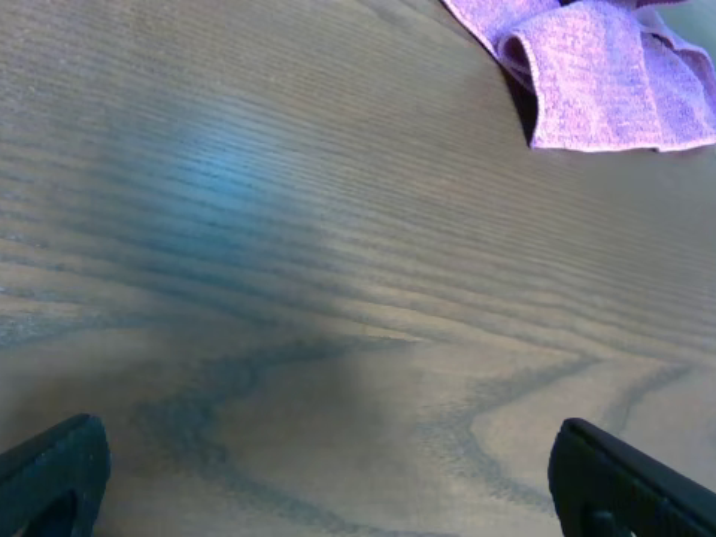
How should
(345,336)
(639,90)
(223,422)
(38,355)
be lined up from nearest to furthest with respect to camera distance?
(38,355) → (223,422) → (345,336) → (639,90)

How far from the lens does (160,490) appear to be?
0.143 meters

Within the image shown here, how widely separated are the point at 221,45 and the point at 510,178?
0.549 ft

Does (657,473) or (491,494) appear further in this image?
(491,494)

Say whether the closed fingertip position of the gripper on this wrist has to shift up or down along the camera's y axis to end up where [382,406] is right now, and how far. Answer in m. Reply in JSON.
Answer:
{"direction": "down", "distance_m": 0.020}

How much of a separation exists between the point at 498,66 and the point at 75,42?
24.0cm

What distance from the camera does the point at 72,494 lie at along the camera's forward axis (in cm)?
8.1

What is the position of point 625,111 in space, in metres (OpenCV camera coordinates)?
(0.185, -0.109, 0.348)

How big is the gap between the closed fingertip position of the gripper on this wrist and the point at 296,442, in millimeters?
80

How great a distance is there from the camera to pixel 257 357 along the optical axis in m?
0.172

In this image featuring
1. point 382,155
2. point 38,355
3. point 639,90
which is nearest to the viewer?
point 38,355

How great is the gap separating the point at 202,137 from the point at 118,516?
137 mm

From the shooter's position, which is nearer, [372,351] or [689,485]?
[689,485]

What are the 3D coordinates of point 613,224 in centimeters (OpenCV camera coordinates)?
(15.8, -2.7, 31.0)

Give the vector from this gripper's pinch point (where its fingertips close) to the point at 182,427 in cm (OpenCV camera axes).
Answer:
(-4.9, 1.7, 5.7)

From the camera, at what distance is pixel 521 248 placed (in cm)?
26.1

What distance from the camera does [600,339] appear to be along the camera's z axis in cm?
26.7

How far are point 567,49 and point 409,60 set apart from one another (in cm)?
11.3

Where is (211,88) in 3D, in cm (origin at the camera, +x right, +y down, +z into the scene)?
(-6.2, -7.6, 20.0)

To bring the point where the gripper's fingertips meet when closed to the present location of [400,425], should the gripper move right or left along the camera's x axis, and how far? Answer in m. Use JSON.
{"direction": "right", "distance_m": 0.024}

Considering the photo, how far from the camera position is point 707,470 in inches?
10.75

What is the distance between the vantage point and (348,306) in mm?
197

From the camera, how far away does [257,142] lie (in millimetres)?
202

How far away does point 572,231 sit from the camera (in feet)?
0.939

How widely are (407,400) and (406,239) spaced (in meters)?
0.072

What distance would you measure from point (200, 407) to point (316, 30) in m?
0.189

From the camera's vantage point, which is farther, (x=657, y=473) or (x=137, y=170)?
(x=137, y=170)
